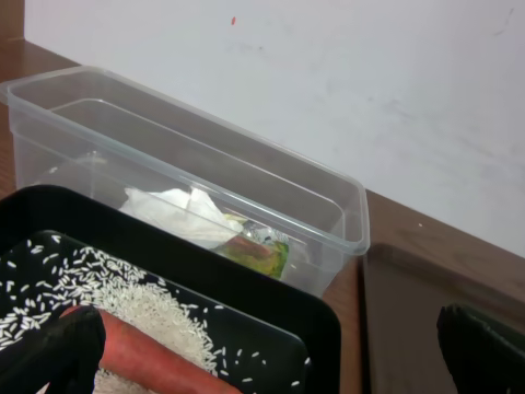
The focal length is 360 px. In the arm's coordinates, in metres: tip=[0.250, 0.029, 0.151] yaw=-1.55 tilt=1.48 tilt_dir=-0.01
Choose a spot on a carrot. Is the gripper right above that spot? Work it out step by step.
Carrot: at (156, 352)
Where the gripper would land: below the image
Error right in the image ≈ -0.021 m
Error up in the image ≈ 0.072 m
Image right, in the arm's axes = (cos(yaw), sin(yaw)) = (cos(-1.55), sin(-1.55)) = (0.021, -1.000)
Image up, in the arm's axes = (-sin(yaw), cos(yaw)) = (1.000, 0.021)
Move = error right × image right + error up × image up = -0.021 × (0.021, -1.000) + 0.072 × (1.000, 0.021) = (0.072, 0.023) m
Target = tip + move = (0.250, 0.029) + (0.072, 0.023) = (0.322, 0.052) m
Length of the move = √(0.072² + 0.023²) = 0.076 m
Lined up (within 0.02 m)? 0.076 ≥ 0.02, so no
